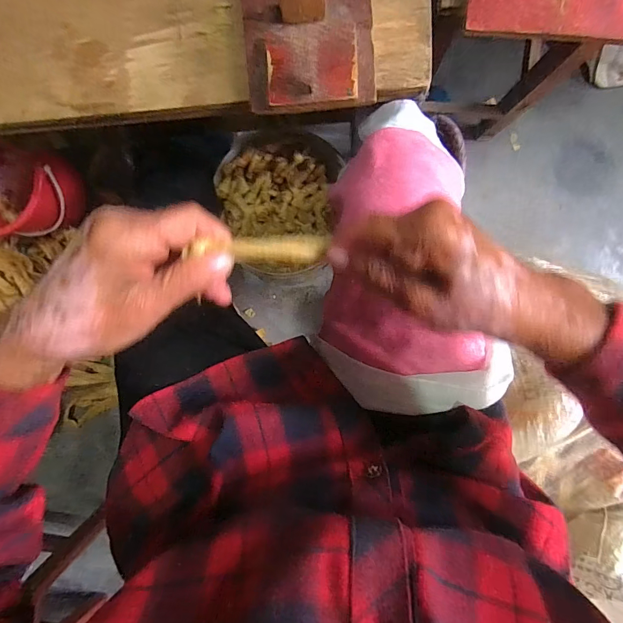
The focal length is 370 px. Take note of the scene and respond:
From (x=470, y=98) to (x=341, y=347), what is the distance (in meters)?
0.684

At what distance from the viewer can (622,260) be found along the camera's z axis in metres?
0.823

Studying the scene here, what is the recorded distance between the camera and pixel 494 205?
81.3 centimetres

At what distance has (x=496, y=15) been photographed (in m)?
0.358

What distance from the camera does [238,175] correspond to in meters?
0.647

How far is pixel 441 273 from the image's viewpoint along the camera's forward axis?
0.181m

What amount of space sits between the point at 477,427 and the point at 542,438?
37.0 cm

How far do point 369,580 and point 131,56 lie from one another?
48.4cm

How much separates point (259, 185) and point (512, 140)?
564 millimetres

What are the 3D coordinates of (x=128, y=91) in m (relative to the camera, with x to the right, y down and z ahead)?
(-0.183, -0.220, 0.373)

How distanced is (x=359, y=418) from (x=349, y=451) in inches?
1.49

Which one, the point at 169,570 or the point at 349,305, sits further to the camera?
the point at 349,305

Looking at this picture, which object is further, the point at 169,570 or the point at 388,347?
the point at 388,347

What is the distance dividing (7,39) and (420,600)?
1.939 feet

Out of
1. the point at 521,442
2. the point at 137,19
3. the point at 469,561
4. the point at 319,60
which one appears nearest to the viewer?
the point at 469,561

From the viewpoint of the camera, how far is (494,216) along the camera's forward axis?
817mm

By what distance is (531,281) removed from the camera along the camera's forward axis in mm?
190

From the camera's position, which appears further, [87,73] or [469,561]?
[87,73]

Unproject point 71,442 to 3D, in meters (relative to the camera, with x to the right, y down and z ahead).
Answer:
(-0.624, 0.339, 0.966)

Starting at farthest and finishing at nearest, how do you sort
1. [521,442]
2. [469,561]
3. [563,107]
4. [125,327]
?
1. [563,107]
2. [521,442]
3. [469,561]
4. [125,327]

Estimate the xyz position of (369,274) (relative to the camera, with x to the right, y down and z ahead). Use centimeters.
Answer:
(3.1, -2.0, 20.3)

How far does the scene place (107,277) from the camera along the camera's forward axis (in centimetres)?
18.2

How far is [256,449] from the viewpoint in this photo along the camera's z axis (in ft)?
1.103
